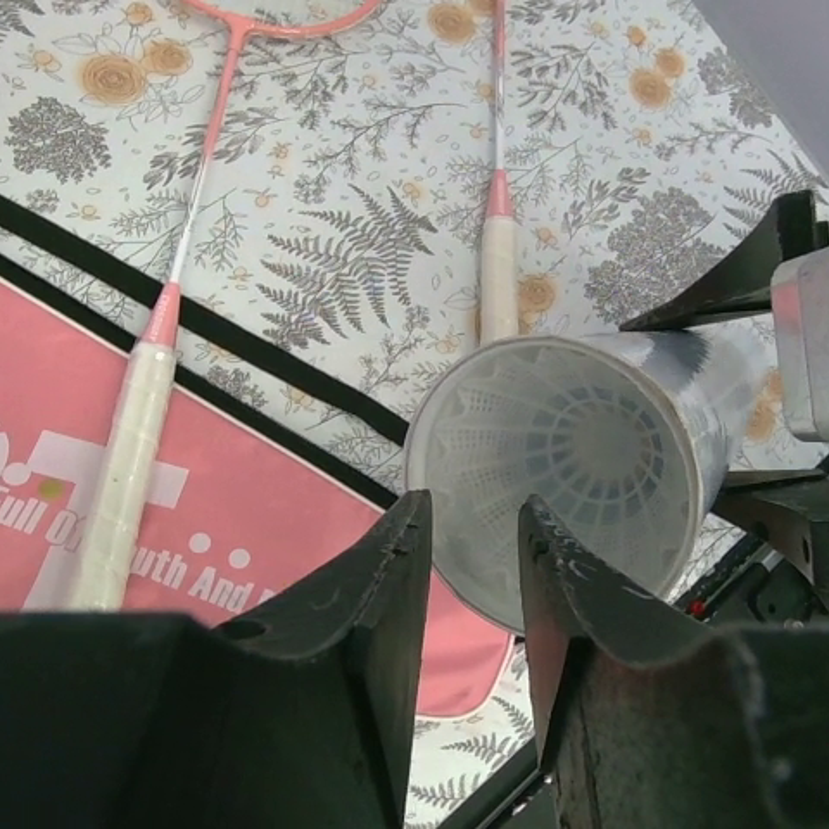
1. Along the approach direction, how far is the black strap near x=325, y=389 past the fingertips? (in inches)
8.7 inches
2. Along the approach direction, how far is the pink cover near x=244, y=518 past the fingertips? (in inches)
5.1 inches
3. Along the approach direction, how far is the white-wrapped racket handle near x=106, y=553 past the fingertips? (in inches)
3.6 inches
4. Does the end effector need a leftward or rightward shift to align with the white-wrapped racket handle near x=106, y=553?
left
